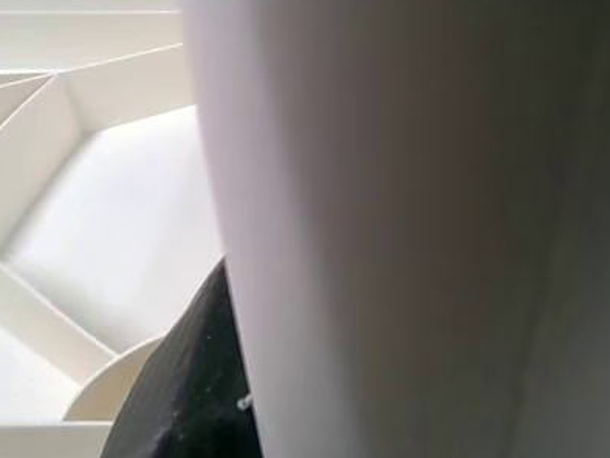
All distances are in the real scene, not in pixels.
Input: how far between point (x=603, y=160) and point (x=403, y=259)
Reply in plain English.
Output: Point (x=603, y=160) and point (x=403, y=259) are 1.7 centimeters apart.
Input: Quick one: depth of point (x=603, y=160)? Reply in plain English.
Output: The estimated depth of point (x=603, y=160) from the camera is 4.2 centimeters.
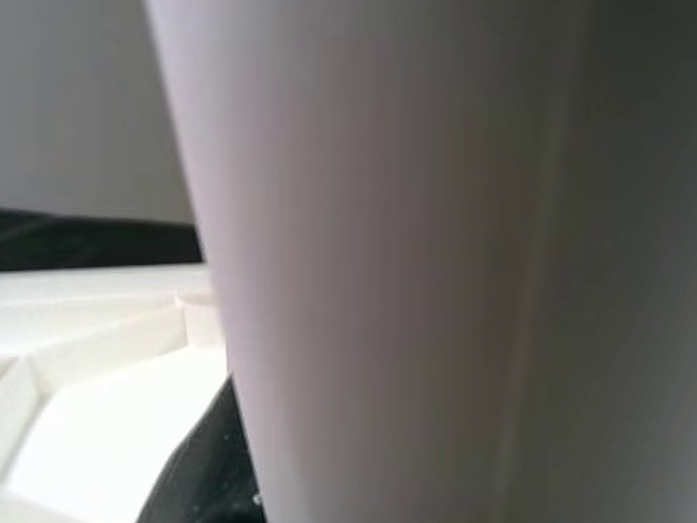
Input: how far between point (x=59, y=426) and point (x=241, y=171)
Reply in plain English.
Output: Point (x=59, y=426) and point (x=241, y=171) are 32.0 centimeters apart.
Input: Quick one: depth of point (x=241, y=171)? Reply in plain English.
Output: The estimated depth of point (x=241, y=171) from the camera is 4.9 centimeters.
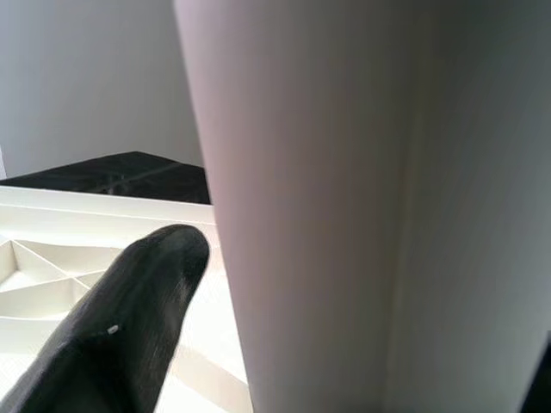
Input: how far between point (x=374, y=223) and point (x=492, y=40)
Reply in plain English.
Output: Point (x=374, y=223) and point (x=492, y=40) are 2.9 centimeters apart.
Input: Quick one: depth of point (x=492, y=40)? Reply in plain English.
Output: The estimated depth of point (x=492, y=40) from the camera is 4.6 centimeters.
